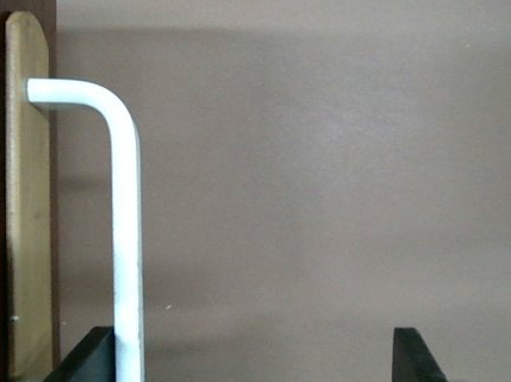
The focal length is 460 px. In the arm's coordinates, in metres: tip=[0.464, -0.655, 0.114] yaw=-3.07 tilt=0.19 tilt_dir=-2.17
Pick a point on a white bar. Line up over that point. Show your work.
White bar: at (51, 93)
Going straight down, the gripper lands at: (248, 299)
Gap right in the image ≈ -0.062 m
Gap up in the image ≈ 0.090 m
Image right, in the arm's axes = (cos(yaw), sin(yaw)) = (cos(-3.07), sin(-3.07)) = (-0.997, -0.072)
Image up, in the arm's axes = (-sin(yaw), cos(yaw)) = (0.072, -0.997)
Move = gap right · image right + gap up · image up = -0.062 · (-0.997, -0.072) + 0.090 · (0.072, -0.997) = (0.068, -0.085) m
Goal = tip + move = (0.464, -0.655) + (0.068, -0.085) = (0.532, -0.740) m
Distance to move = √(0.068² + (-0.085)²) = 0.109 m
Lined up before the move (within 0.02 m)? 0.109 ≥ 0.02, so no
